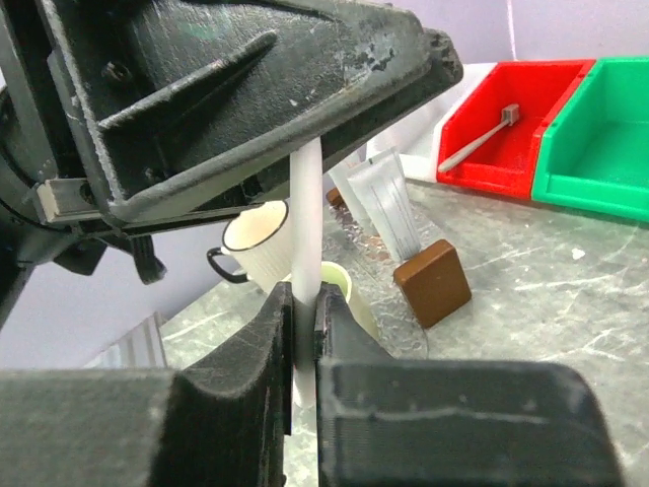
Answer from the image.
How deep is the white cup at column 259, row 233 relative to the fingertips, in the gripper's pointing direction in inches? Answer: Something like 10.5in.
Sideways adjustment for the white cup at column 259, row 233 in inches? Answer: 3.1in to the left, approximately.
